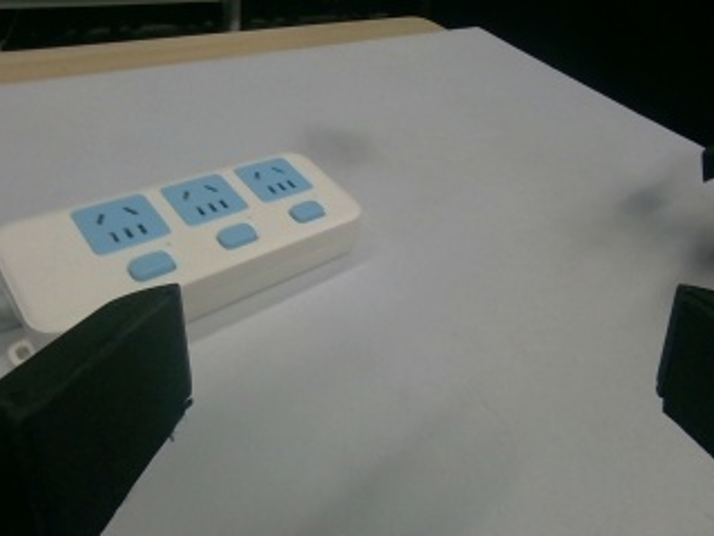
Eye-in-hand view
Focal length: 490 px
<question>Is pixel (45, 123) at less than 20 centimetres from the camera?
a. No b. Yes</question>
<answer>a</answer>
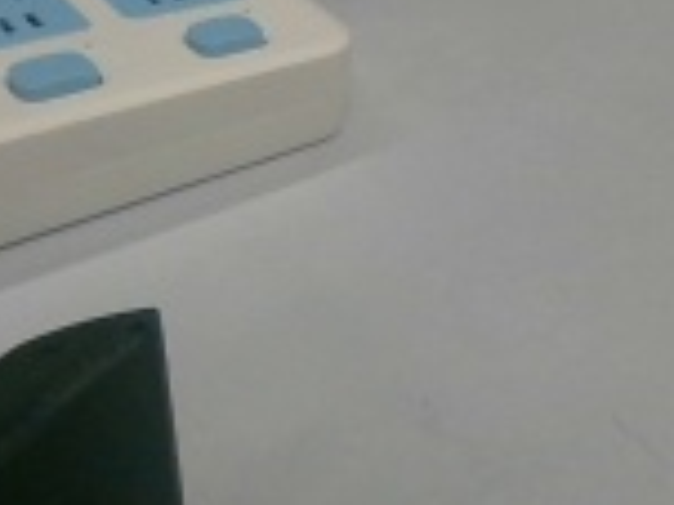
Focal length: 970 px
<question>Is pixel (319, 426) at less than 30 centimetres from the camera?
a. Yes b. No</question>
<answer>a</answer>
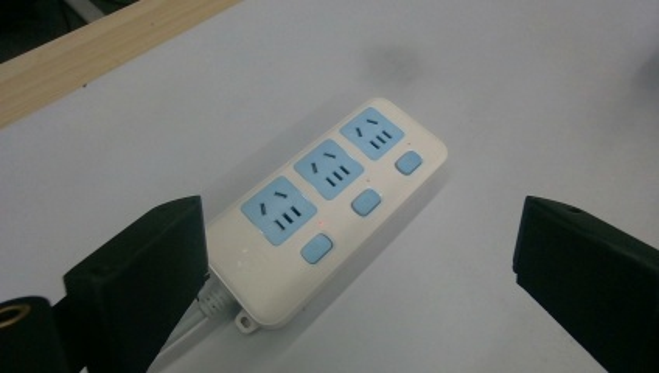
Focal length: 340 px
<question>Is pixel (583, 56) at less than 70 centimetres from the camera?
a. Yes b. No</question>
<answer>a</answer>
